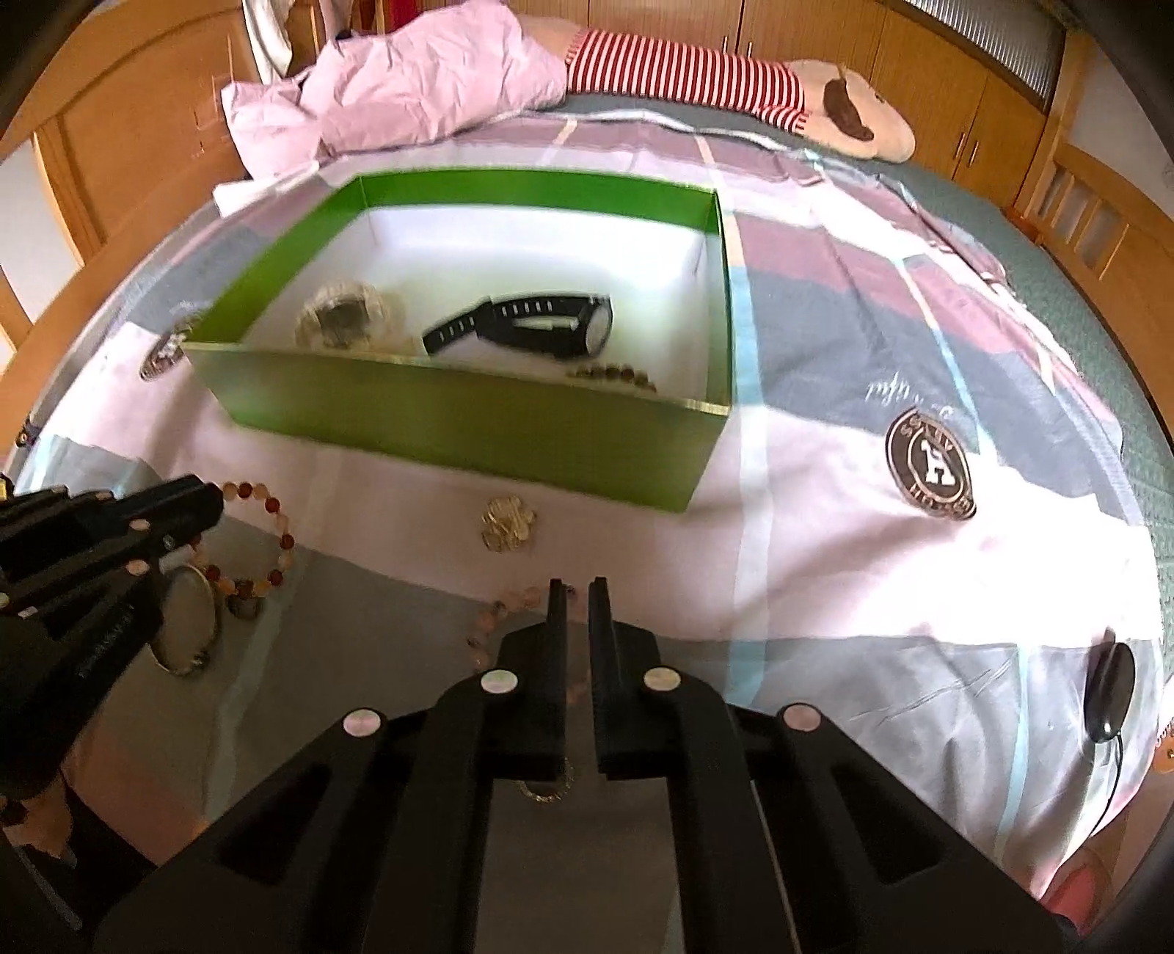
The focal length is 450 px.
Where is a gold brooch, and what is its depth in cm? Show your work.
Pixel: (507, 521)
Edges: (508, 496), (508, 551)
Size in pixels = 551 − 496 = 55 px
Physical size ≈ 2.4 cm
Distance from the camera = focal length × physical size ÷ size in pixels = 450 × 2.4 ÷ 55 = 19.6 cm
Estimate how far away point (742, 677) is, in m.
0.161
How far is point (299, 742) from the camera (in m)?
0.139
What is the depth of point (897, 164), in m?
0.691
